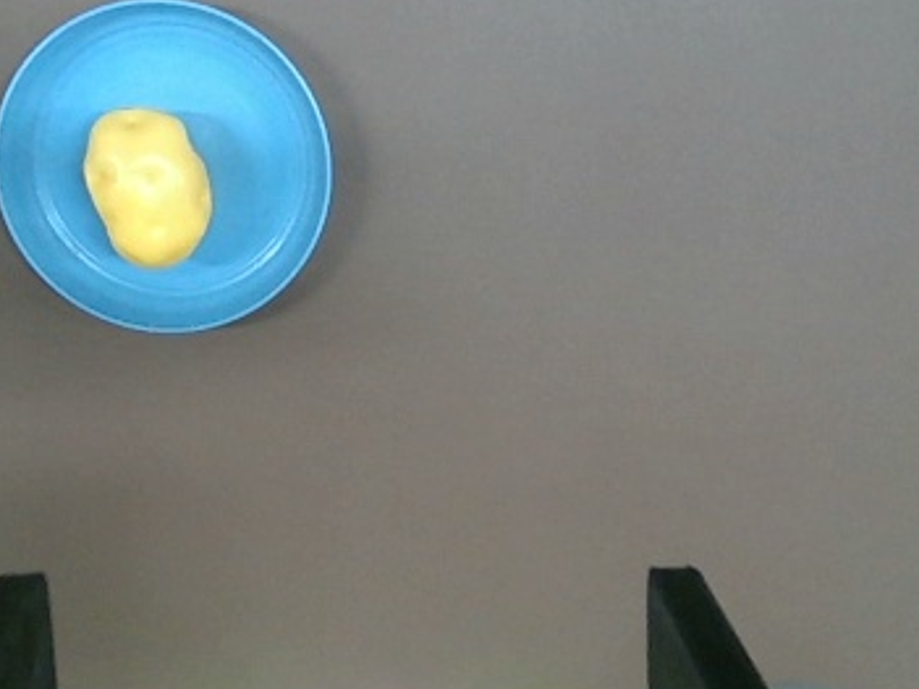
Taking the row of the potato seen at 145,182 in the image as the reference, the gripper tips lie below it.
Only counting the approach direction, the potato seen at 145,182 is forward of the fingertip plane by 0.399 m.
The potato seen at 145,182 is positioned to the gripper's left.
